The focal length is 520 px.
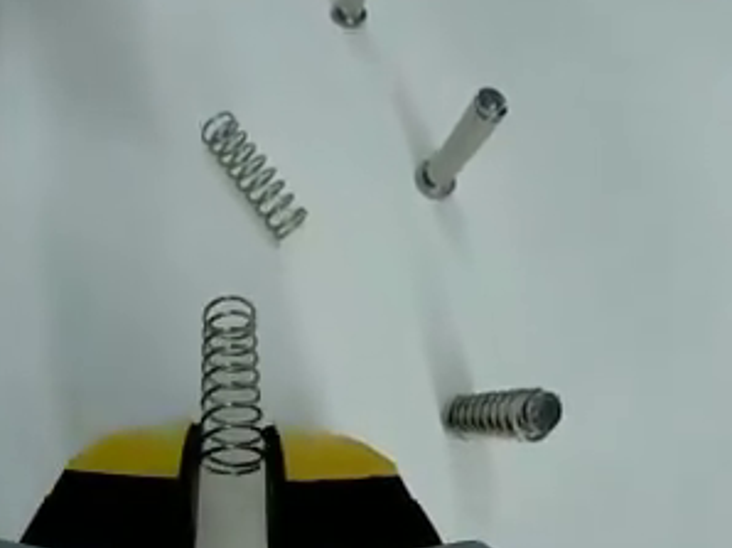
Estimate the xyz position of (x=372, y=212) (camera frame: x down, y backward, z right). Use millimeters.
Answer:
(-24, -203, 3)

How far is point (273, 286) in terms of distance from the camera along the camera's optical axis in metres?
0.187

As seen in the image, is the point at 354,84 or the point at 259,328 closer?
the point at 259,328

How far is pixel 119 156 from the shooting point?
184mm

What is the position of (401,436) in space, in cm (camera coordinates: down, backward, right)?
(5.8, -18.4, 1.5)

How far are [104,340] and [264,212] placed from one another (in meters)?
0.075

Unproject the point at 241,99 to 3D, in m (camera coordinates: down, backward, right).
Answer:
(-0.073, -0.203, -0.050)

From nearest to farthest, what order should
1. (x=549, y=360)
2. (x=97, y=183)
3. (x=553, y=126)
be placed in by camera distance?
(x=97, y=183)
(x=549, y=360)
(x=553, y=126)

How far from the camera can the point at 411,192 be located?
210 millimetres

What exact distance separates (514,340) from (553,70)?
14.4 cm

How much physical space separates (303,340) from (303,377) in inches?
0.52

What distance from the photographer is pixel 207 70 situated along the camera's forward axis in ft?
0.668

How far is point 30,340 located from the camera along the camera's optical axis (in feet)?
0.521

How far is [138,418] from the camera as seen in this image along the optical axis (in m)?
0.162

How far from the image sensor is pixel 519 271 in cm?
21.2

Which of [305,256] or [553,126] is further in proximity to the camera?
[553,126]

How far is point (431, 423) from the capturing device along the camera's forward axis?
0.614ft

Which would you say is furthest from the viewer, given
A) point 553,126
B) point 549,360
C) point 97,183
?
point 553,126

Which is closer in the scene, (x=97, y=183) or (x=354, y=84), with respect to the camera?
(x=97, y=183)

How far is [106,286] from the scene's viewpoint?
17.1 centimetres

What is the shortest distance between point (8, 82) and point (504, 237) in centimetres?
22.9

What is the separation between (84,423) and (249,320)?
0.228ft

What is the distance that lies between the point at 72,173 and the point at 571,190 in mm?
219
